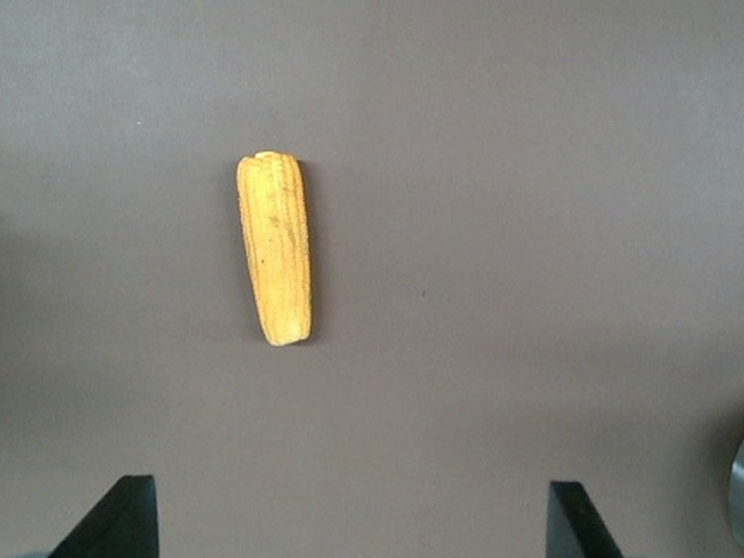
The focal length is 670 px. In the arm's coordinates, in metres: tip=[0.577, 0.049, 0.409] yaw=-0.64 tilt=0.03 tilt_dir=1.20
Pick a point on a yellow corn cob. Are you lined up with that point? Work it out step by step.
Yellow corn cob: at (269, 178)
Where the gripper would land: (389, 283)
Offset right in the image ≈ -0.091 m
Offset up in the image ≈ 0.089 m
Image right, in the arm's axes = (cos(yaw), sin(yaw)) = (cos(-0.64), sin(-0.64)) = (0.802, -0.597)
Image up, in the arm's axes = (-sin(yaw), cos(yaw)) = (0.597, 0.802)
Move = offset right × image right + offset up × image up = -0.091 × (0.802, -0.597) + 0.089 × (0.597, 0.802) = (-0.020, 0.126) m
Goal = tip + move = (0.577, 0.049) + (-0.020, 0.126) = (0.557, 0.175) m
Distance to move = √((-0.020)² + 0.126²) = 0.128 m
Lined up (within 0.02 m)? 0.128 ≥ 0.02, so no
